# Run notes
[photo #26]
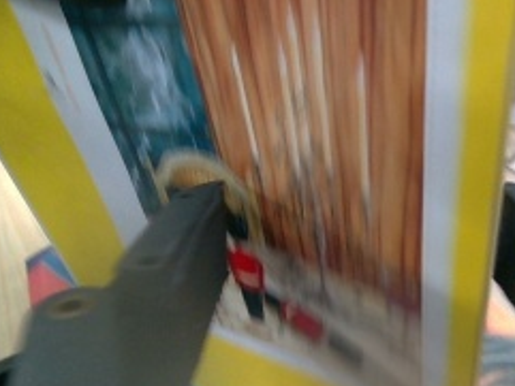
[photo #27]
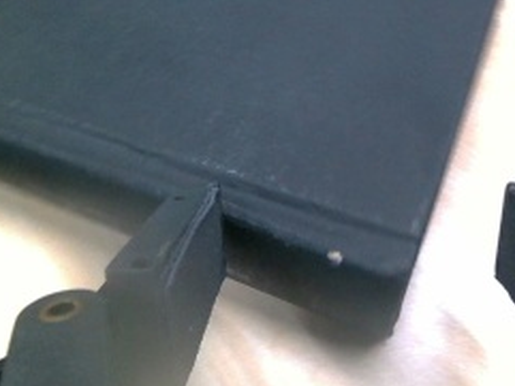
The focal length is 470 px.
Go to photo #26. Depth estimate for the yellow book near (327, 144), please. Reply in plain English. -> Seen from the camera, the yellow book near (327, 144) lies at a depth of 9.3 centimeters.
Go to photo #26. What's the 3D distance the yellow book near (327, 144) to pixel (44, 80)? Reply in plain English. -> The straight-line distance between the yellow book near (327, 144) and pixel (44, 80) is 7.7 centimeters.
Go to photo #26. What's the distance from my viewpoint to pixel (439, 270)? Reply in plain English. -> From where the picture was taken, pixel (439, 270) is about 9.0 centimeters away.
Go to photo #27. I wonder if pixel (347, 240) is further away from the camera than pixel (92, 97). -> No.
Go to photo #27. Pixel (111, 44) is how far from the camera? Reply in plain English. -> The camera is separated from pixel (111, 44) by 14.5 centimeters.
